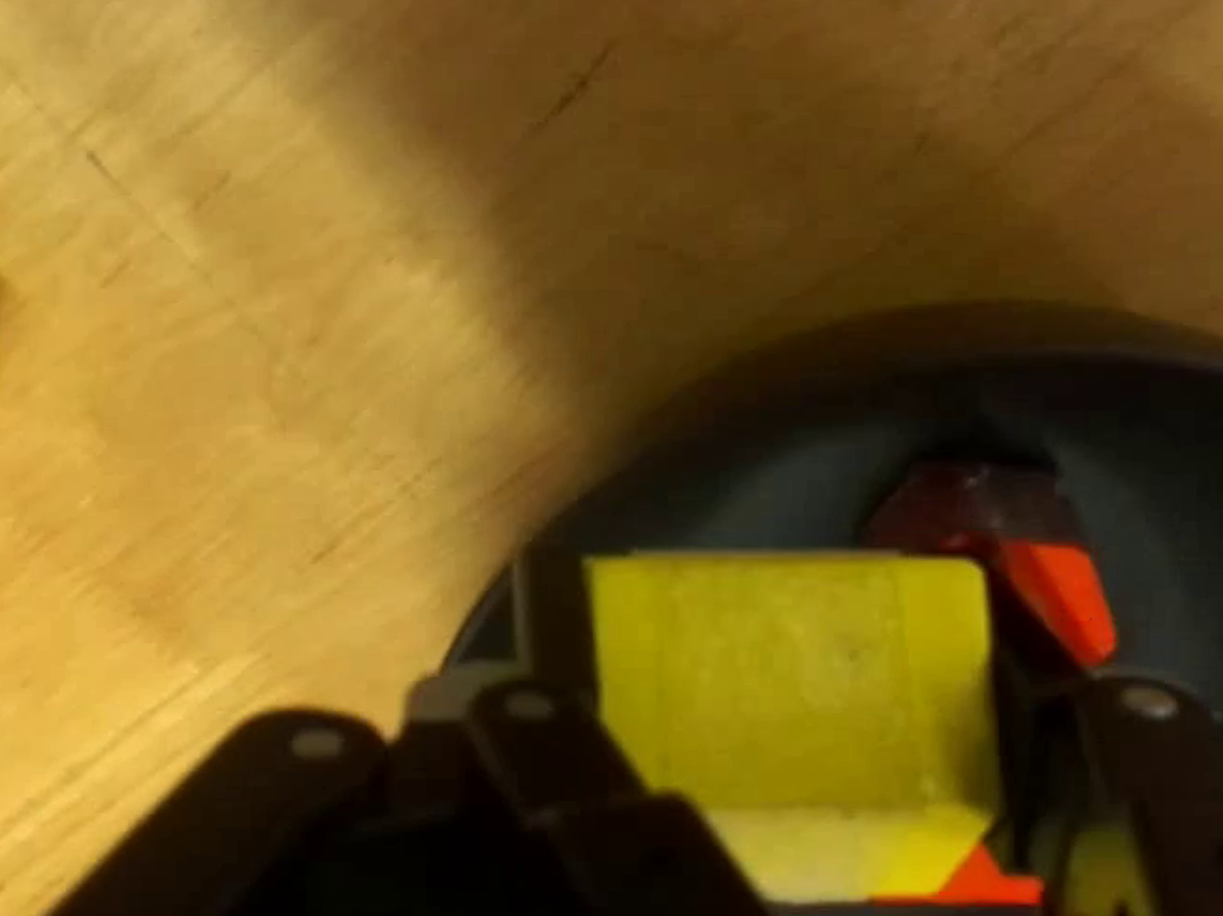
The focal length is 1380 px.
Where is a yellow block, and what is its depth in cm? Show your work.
Location: (796, 663)
Edge pixels: (788, 556), (803, 900)
Apparent span = sqrt((803 - 788)^2 + (900 - 556)^2) = 344 px
True span: about 3.7 cm
Distance from the camera = focal length * true span / apparent span = 1380 * 3.7 / 344 = 14.8 cm
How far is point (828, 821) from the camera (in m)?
0.139
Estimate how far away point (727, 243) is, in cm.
23.0
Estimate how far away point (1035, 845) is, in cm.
13.8
